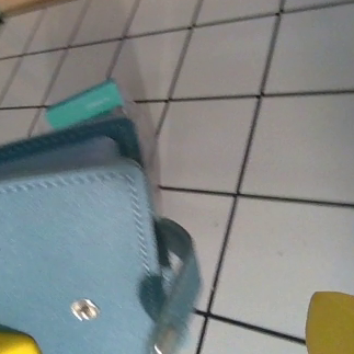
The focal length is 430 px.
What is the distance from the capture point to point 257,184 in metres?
0.369

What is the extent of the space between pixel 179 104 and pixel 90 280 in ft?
1.096

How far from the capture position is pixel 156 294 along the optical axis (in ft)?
0.453

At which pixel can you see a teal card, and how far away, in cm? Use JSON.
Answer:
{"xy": [84, 105], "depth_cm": 41.2}

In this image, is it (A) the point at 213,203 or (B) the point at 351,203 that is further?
(A) the point at 213,203

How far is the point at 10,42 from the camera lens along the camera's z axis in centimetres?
68.3

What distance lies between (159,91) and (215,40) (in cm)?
8.0

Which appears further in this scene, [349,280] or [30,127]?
[30,127]

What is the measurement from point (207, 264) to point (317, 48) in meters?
0.217

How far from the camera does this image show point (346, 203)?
33.2cm

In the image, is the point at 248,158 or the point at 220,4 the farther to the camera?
the point at 220,4

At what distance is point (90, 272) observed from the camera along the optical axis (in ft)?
0.434

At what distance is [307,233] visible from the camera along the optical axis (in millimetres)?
335

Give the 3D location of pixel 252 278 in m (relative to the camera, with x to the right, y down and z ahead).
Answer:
(0.056, 0.075, 0.337)

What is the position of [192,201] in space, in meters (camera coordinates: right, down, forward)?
(0.013, 0.021, 0.390)

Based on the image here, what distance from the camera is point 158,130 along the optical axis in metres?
0.447

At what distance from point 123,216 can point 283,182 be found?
0.258 m

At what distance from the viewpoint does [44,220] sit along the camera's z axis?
12.2 centimetres
